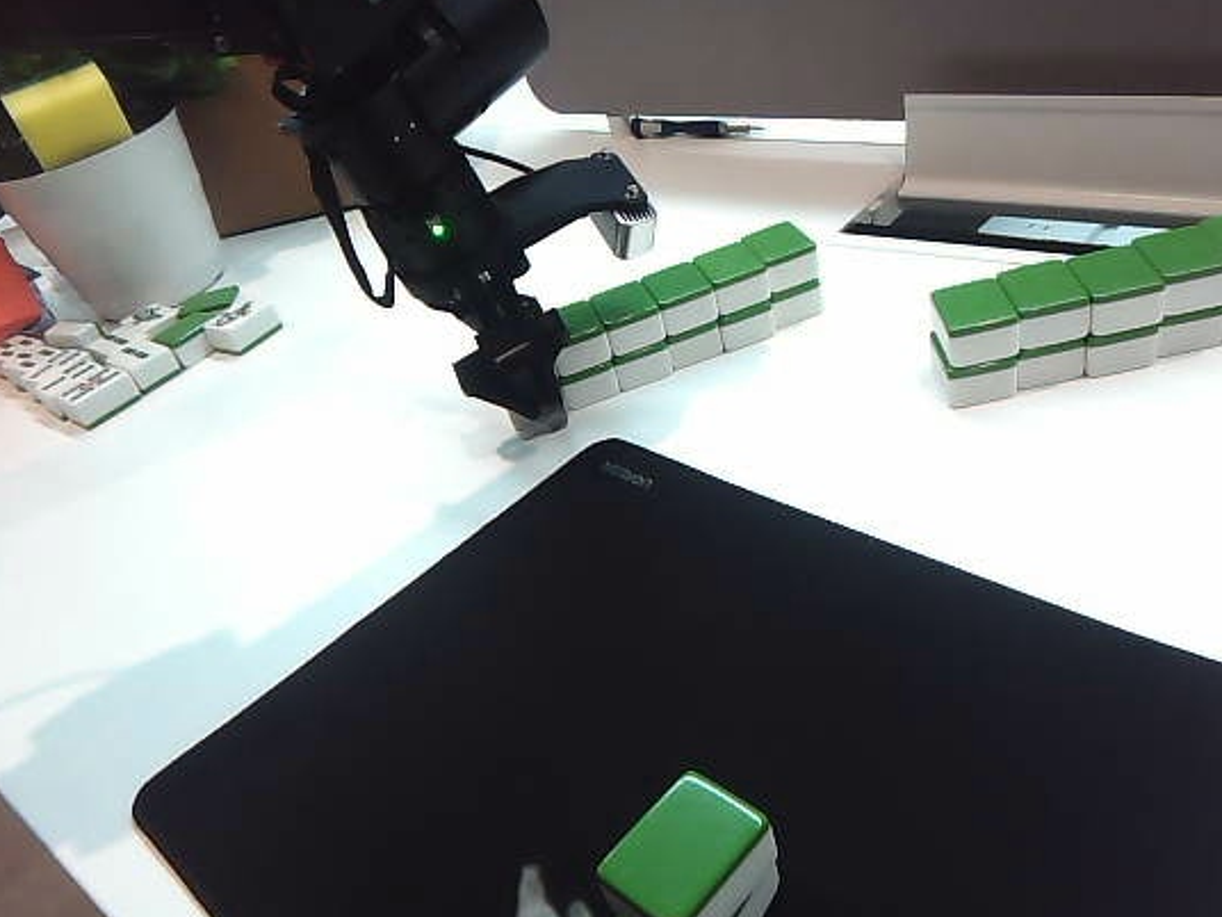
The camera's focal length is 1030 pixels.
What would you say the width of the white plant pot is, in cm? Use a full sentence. The real-world width of the white plant pot is close to 12.9 centimetres.
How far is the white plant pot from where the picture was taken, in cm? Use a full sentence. The range from the camera to the white plant pot is 81.5 centimetres.
